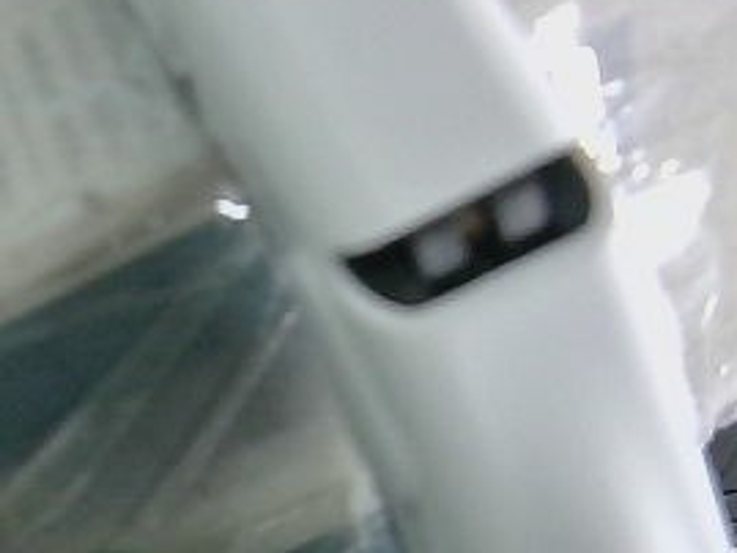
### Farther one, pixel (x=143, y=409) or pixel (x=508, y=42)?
pixel (x=143, y=409)

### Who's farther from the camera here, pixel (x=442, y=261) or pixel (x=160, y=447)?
pixel (x=160, y=447)

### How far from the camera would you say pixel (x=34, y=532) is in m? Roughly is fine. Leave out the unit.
0.15

